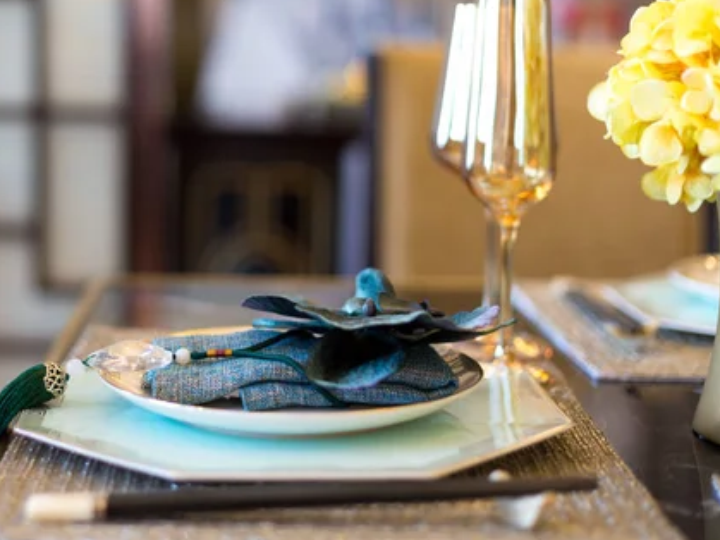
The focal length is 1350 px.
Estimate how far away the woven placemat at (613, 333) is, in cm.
111.2
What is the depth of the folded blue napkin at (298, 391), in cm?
79.0
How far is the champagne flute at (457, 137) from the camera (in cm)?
106.4
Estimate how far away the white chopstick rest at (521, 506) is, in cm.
65.6
